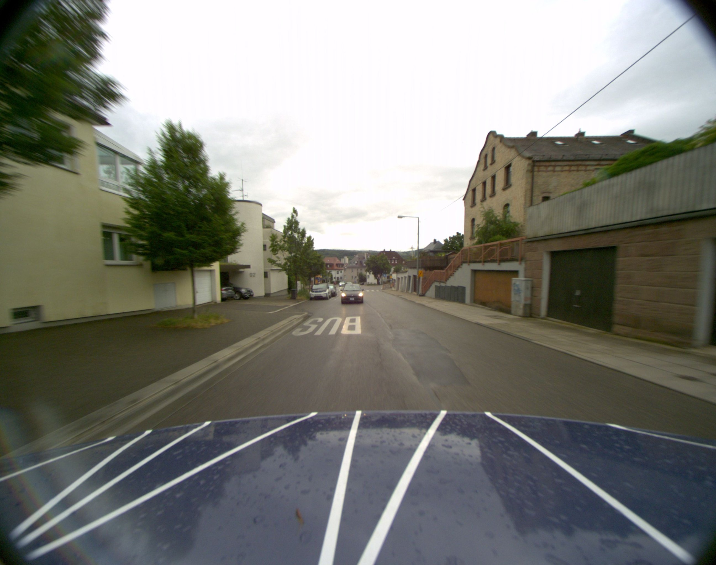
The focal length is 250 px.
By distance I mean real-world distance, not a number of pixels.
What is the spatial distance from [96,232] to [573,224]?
629 inches

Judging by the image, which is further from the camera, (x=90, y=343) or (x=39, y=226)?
(x=39, y=226)

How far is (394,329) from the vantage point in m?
8.88

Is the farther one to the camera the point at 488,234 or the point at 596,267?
the point at 488,234

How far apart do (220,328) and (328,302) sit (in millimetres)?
11781

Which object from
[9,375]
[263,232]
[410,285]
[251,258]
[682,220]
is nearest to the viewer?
[9,375]

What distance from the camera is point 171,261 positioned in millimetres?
7505

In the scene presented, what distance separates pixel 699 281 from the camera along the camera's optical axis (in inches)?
193

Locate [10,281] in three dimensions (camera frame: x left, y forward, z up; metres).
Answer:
(9.27, 6.68, 0.09)

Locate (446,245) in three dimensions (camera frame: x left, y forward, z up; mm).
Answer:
(-25064, 72355, 11388)

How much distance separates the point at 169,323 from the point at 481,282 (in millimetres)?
14666

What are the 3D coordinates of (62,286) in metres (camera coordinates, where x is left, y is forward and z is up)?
(9.25, 7.83, -0.03)

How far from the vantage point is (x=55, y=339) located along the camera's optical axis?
6.82 m

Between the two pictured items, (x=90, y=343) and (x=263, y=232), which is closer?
(x=90, y=343)

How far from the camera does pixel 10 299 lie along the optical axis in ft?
21.9

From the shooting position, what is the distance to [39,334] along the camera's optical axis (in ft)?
23.6

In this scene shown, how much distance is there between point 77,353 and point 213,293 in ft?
37.1

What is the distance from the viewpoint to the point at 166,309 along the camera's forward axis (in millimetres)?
12093

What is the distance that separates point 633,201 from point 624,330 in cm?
317

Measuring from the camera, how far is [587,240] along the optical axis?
7.30 metres

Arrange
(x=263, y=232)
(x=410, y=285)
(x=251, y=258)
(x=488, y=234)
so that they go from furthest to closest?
(x=410, y=285) > (x=263, y=232) > (x=251, y=258) > (x=488, y=234)

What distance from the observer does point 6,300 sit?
6.60 metres

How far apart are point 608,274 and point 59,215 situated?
16209 millimetres
